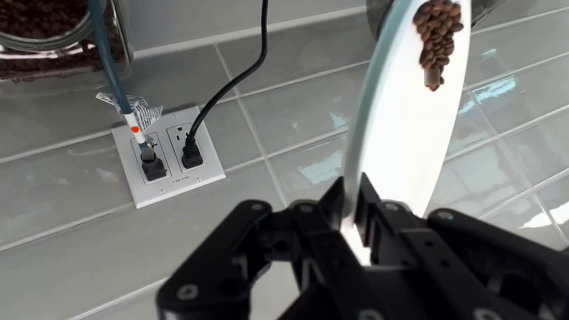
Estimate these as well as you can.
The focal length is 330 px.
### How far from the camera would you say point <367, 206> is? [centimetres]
About 13.6 centimetres.

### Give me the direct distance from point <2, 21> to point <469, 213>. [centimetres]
That's roughly 65.6 centimetres.

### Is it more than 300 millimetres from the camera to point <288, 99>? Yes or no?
yes

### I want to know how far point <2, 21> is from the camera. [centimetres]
About 33.5 centimetres.

